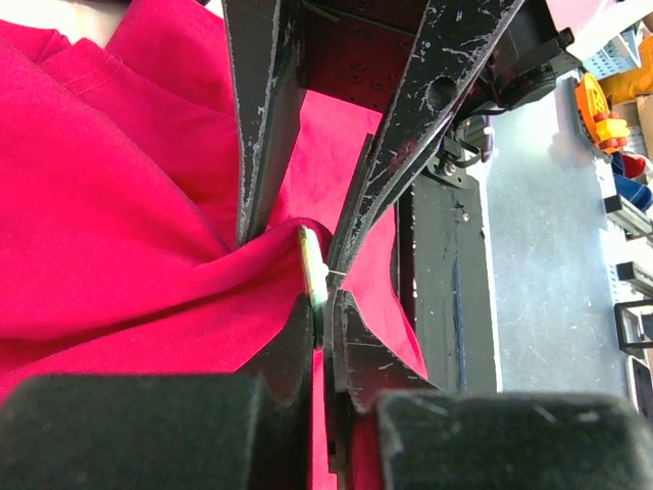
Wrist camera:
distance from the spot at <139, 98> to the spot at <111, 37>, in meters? Approximately 0.050 meters
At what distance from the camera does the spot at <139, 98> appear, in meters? Approximately 0.260 meters
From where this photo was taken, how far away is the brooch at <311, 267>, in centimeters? Approximately 13.7 centimeters
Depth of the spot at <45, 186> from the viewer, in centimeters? Approximately 19.1 centimeters
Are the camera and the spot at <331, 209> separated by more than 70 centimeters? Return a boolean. False
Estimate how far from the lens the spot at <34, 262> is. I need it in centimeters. Approximately 18.8 centimeters
